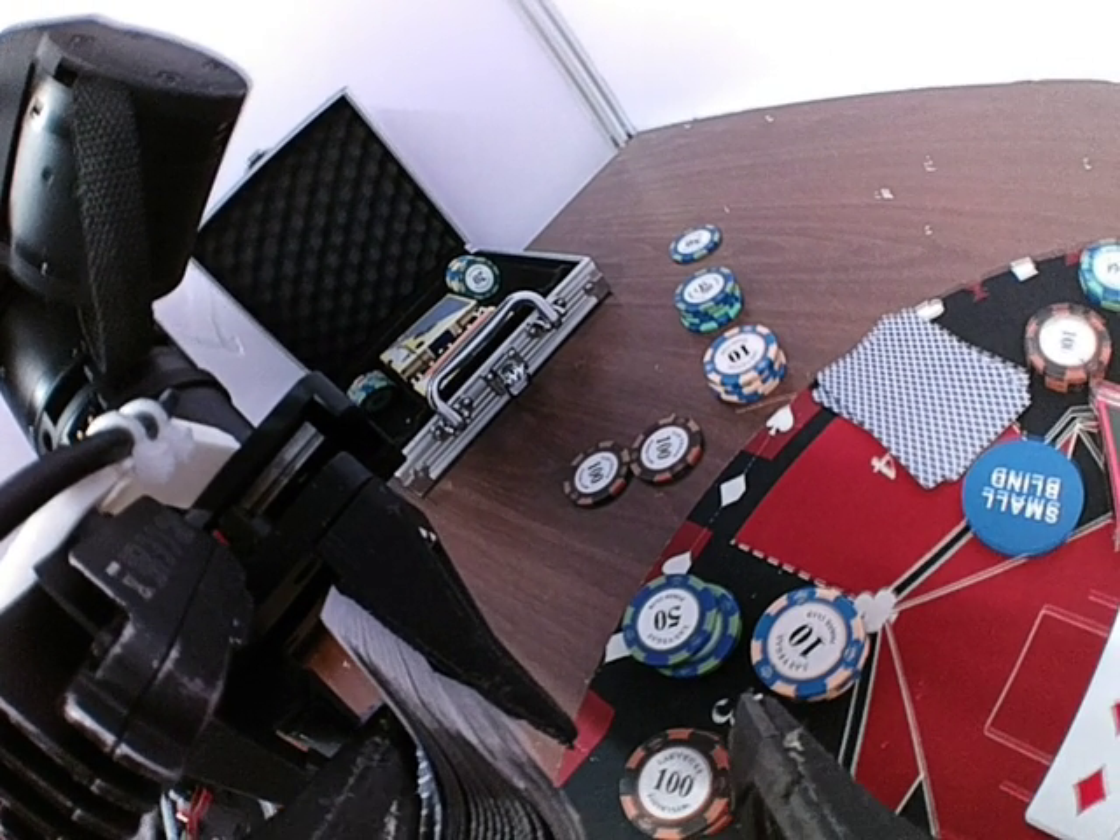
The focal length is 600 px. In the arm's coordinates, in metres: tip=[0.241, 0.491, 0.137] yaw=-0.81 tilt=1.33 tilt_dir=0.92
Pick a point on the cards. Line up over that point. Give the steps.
Cards: pixel (923, 396)
Spot straight below the gripper: (776, 813)
Error right in the image ≈ 0.104 m
Error up in the image ≈ 0.143 m
Image right, in the arm's axes = (cos(yaw), sin(yaw)) = (cos(-0.81), sin(-0.81)) = (0.689, -0.724)
Image up, in the arm's axes = (-sin(yaw), cos(yaw)) = (0.724, 0.689)
Move = error right × image right + error up × image up = 0.104 × (0.689, -0.724) + 0.143 × (0.724, 0.689) = (0.175, 0.023) m
New position = tip + move = (0.241, 0.491) + (0.175, 0.023) = (0.416, 0.514) m
Distance to move = √(0.175² + 0.023²) = 0.177 m
Lined up already (within 0.02 m)? 0.177 ≥ 0.02, so no
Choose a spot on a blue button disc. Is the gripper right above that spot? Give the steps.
Blue button disc: pixel (1022, 499)
Spot straight below the gripper: (776, 813)
Error right in the image ≈ 0.116 m
Error up in the image ≈ 0.074 m
Image right, in the arm's axes = (cos(yaw), sin(yaw)) = (cos(-0.81), sin(-0.81)) = (0.689, -0.724)
Image up, in the arm's axes = (-sin(yaw), cos(yaw)) = (0.724, 0.689)
Move = error right × image right + error up × image up = 0.116 × (0.689, -0.724) + 0.074 × (0.724, 0.689) = (0.134, -0.033) m
New position = tip + move = (0.241, 0.491) + (0.134, -0.033) = (0.375, 0.458) m
Distance to move = √(0.134² + (-0.033)²) = 0.138 m
Lined up (within 0.02 m)? 0.138 ≥ 0.02, so no
